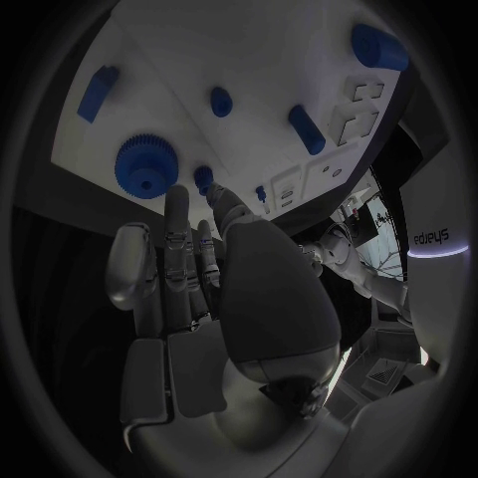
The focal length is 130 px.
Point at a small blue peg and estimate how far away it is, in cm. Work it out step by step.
Location: (202, 179)
Endpoints: (194, 182), (213, 179)
Apparent size = √((213 − 194)² + (182 − 179)²) = 19 px
Physical size ≈ 2.2 cm
Distance from the camera = focal length × physical size ÷ apparent size = 130 × 2.2 ÷ 19 = 15.1 cm
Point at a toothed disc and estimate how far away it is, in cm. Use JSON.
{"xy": [146, 166], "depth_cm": 9.3}
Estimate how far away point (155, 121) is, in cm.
8.2
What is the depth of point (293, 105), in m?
0.09
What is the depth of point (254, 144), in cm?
12.1
